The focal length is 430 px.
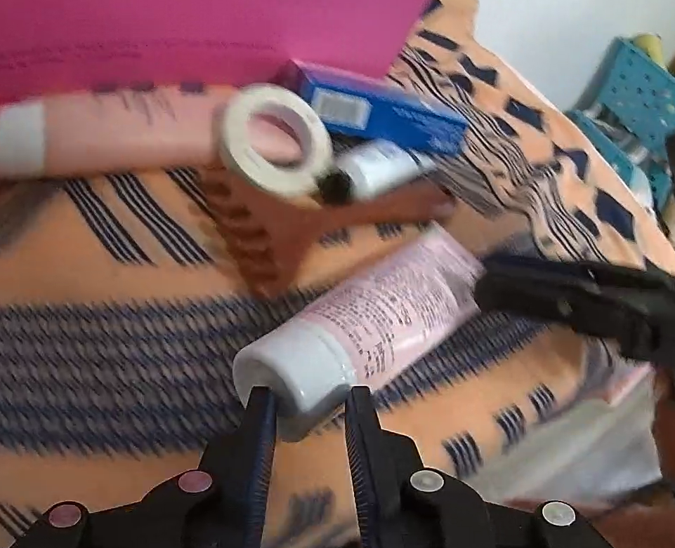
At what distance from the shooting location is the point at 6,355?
0.11m

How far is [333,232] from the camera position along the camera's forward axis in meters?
0.20

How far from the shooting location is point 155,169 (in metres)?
0.19

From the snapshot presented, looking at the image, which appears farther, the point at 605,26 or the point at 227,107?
the point at 605,26

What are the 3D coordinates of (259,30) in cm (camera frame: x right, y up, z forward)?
(-4.5, 14.9, 22.9)

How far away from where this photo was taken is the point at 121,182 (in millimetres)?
176

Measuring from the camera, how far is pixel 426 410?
15.9cm

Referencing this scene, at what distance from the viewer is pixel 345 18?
0.796ft

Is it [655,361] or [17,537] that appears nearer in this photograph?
[17,537]

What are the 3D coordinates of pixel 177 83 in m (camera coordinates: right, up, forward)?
(-0.099, 0.120, 0.238)

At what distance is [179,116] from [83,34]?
8.8 centimetres

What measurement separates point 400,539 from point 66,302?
0.14 metres

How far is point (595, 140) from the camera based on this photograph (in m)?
0.82

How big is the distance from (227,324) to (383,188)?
0.11 m

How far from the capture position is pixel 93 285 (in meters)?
0.14

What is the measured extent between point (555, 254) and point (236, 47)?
0.25 meters

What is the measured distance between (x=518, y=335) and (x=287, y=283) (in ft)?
0.39

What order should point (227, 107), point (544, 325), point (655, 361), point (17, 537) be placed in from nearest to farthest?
point (17, 537) → point (655, 361) → point (227, 107) → point (544, 325)

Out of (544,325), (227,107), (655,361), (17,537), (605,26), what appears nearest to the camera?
(17,537)

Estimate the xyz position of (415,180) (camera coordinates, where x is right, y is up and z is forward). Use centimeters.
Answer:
(4.6, 5.5, 24.8)

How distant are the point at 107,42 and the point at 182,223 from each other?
0.13m

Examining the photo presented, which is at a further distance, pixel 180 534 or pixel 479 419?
pixel 479 419

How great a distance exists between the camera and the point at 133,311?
0.14m
